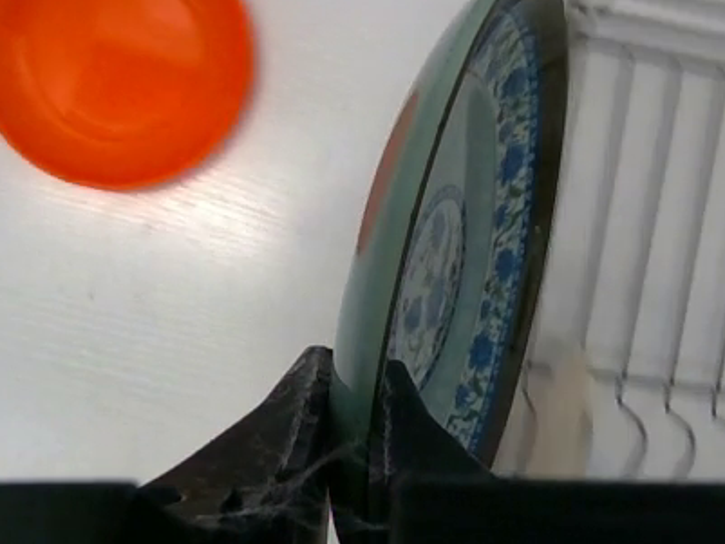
In the real scene, the spot at (297, 37) and the blue-patterned plate at pixel (501, 212) are separated by 236 millimetres, point to point.
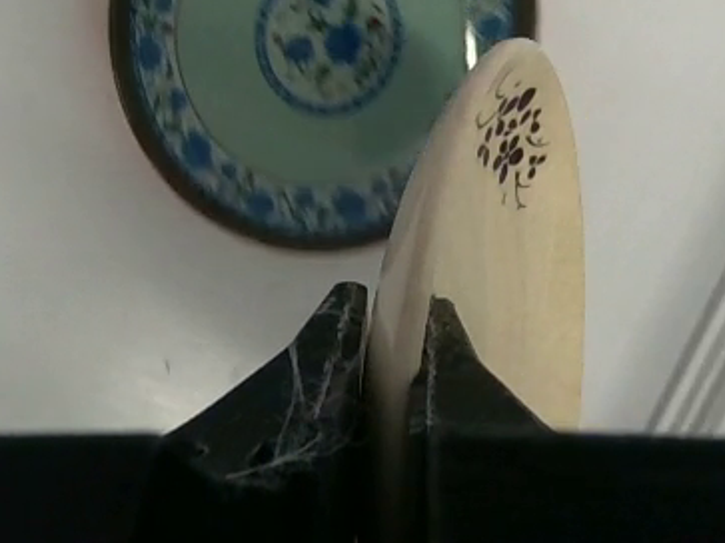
In the real scene, the blue-patterned plate at pixel (322, 36) and the cream plate at pixel (486, 256) are separated by 122 millimetres, point to point.
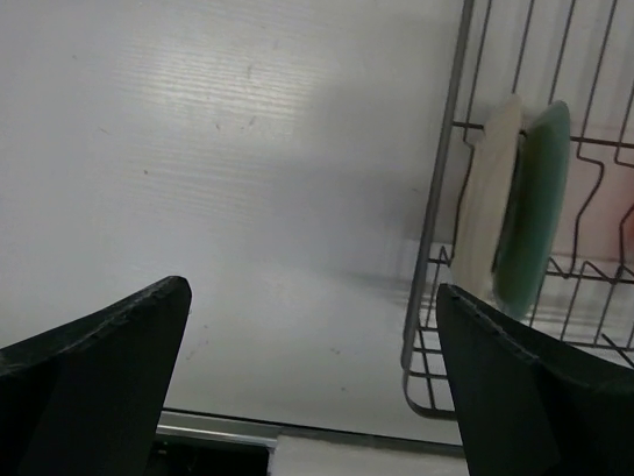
In the real scene, the metal strip at pixel (218, 427) and the spot at (87, 20) are separated by 363 millimetres, point to point.
